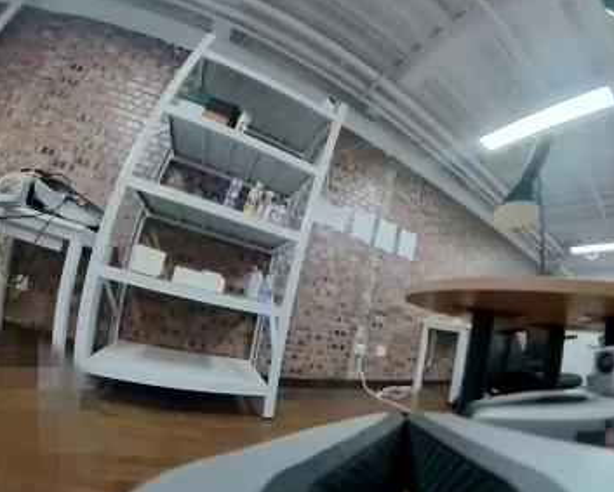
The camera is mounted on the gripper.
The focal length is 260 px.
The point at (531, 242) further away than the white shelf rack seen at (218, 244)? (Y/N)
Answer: Y
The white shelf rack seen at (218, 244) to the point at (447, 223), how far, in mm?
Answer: 2368
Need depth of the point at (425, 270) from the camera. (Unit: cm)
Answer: 247.5
